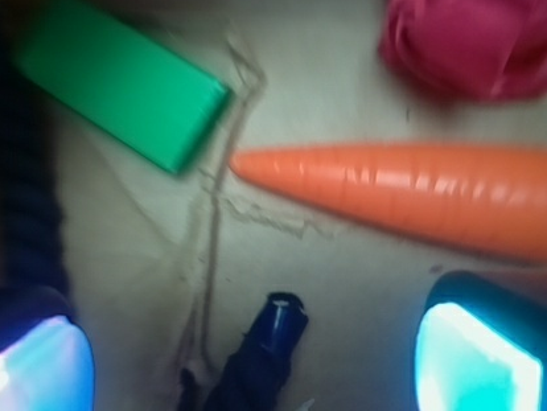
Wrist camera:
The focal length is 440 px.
(1) If the photo were a map with north at the top, would the green block at pixel x=161, y=105 be north of the carrot at pixel x=534, y=204?
Solution: Yes
(2) If a text caption were centered exactly between the green block at pixel x=161, y=105 and the carrot at pixel x=534, y=204, on which side of the caption would the green block at pixel x=161, y=105 be: right or left?
Solution: Left
(3) From the camera's view, does putting your hand on the left side of the green block at pixel x=161, y=105 and pushing move the green block at pixel x=161, y=105 toward the carrot at pixel x=534, y=204?
Solution: Yes
